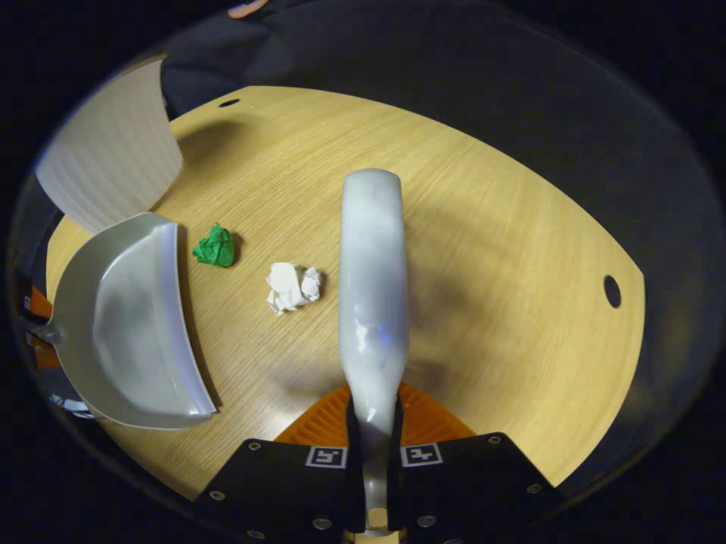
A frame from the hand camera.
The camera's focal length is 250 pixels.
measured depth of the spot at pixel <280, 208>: 9.1 inches
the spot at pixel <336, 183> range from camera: 9.7 inches
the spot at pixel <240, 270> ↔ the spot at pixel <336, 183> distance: 5.6 inches
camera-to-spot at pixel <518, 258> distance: 8.9 inches
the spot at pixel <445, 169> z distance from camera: 10.4 inches
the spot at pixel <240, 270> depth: 8.1 inches
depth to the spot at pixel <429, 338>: 7.5 inches
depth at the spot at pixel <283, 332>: 7.4 inches
